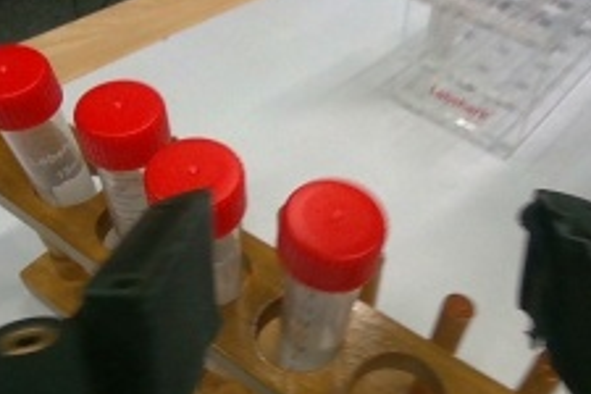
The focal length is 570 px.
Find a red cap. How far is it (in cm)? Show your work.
Location: (332, 216)
Edges: (330, 179), (330, 290)
Size in pixels = 290 - 179 = 111 px
Real size: about 2.0 cm
Depth = focal length * real size / size in pixels = 570 * 2.0 / 111 = 10.3 cm
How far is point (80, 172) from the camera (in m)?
0.17
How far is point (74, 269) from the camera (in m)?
0.23
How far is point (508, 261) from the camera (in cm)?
27.0
